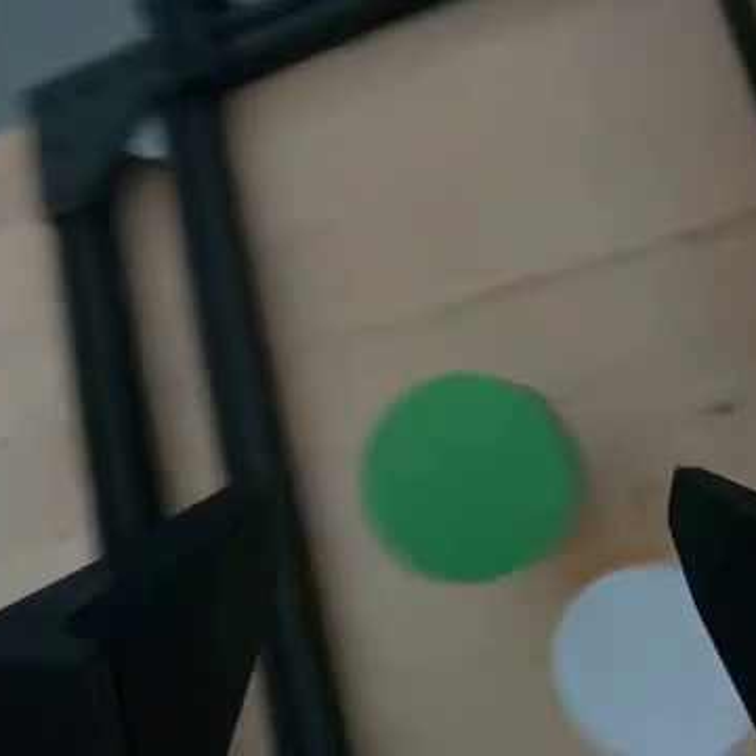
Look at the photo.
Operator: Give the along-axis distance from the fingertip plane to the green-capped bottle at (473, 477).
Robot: 0.033 metres.
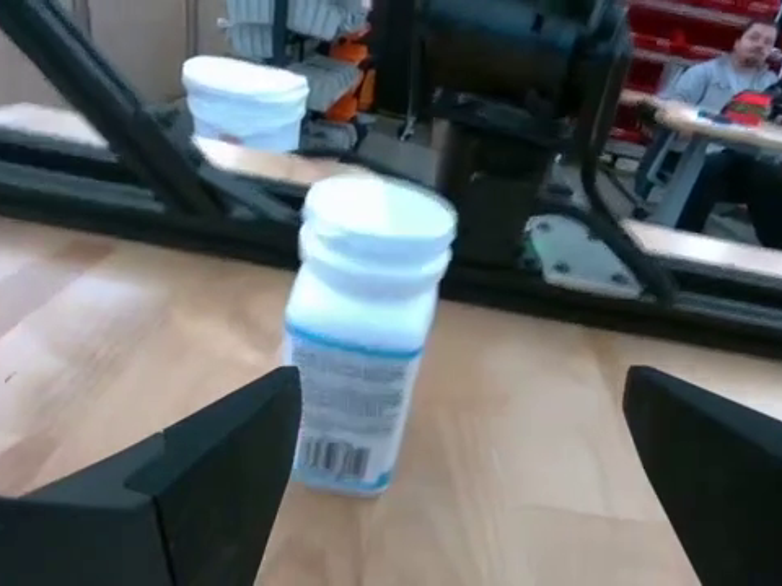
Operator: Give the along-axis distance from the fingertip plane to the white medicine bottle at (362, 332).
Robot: 0.019 metres.
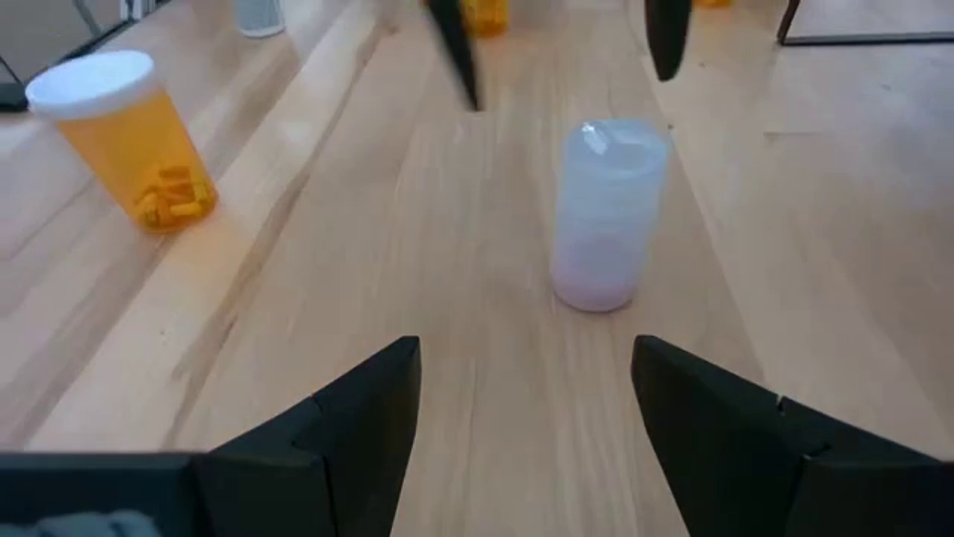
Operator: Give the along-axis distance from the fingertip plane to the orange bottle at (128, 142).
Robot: 0.098 metres.
